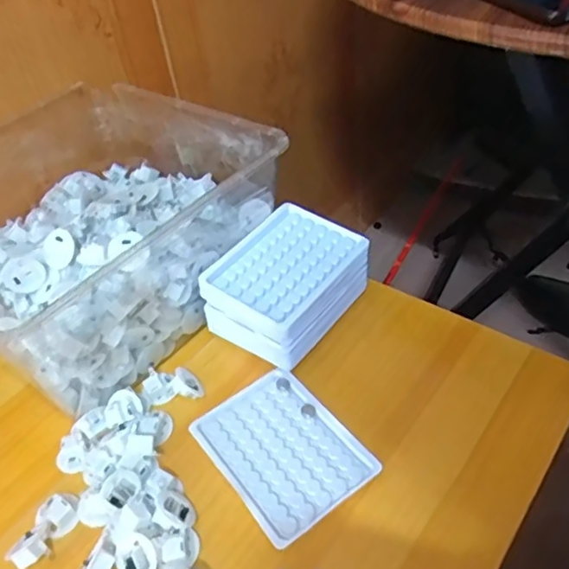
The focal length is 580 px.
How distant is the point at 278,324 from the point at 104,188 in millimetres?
292

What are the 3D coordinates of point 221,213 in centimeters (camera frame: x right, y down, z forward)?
(-6.2, -7.0, 57.7)

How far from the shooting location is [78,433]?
1.550 feet

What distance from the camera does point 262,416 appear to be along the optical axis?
1.584 feet

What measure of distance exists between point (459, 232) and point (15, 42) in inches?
37.51

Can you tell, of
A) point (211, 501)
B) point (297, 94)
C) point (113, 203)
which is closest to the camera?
point (211, 501)

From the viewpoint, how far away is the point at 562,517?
38.00 inches

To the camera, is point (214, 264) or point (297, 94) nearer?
point (214, 264)

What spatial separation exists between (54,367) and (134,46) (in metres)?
0.42

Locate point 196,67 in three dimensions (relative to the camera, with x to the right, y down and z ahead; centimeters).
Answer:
(-11.8, -29.3, 78.8)

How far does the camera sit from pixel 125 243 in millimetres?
482

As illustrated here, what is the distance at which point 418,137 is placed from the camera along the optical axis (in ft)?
4.62

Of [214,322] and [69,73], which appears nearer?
[214,322]

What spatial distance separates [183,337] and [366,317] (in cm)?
17.5

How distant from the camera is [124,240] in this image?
483 millimetres

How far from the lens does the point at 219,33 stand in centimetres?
80.3

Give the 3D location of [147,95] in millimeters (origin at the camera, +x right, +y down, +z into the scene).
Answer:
(-143, -197, 610)

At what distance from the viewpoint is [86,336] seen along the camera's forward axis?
46.9cm

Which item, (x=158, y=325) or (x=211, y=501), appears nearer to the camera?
(x=211, y=501)

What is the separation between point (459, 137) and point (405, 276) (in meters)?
0.36

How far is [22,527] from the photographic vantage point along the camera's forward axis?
18.42 inches

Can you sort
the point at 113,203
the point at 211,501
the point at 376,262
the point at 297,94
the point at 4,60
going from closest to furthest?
1. the point at 211,501
2. the point at 113,203
3. the point at 4,60
4. the point at 297,94
5. the point at 376,262

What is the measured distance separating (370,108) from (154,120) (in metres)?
0.86
